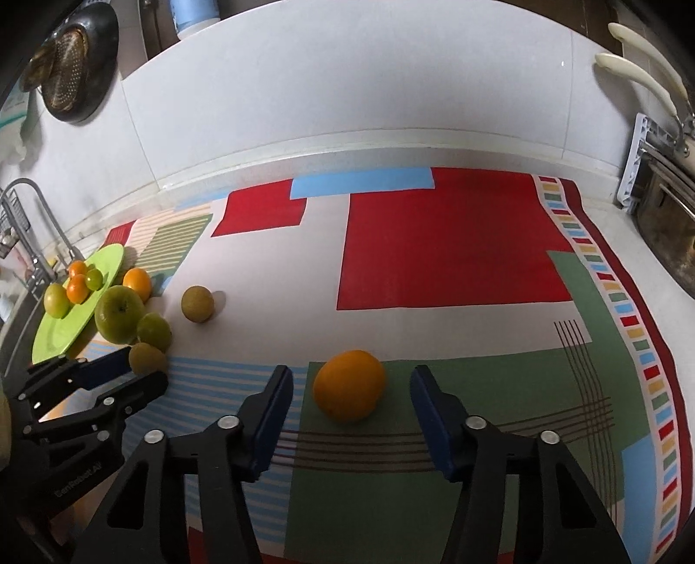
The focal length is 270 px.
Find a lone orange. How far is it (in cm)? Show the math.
Position in the image: (350, 385)
Edge pixels: (325, 362), (375, 409)
Apparent span = √((375 - 325)² + (409 - 362)²) = 69 px
True span ≈ 3.1 cm
Depth = focal length × true span / apparent span = 270 × 3.1 / 69 = 12.1 cm
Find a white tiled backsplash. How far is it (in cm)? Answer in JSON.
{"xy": [348, 87], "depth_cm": 22.4}
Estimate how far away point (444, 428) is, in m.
0.073
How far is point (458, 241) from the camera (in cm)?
20.2
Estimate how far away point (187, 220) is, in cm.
29.2
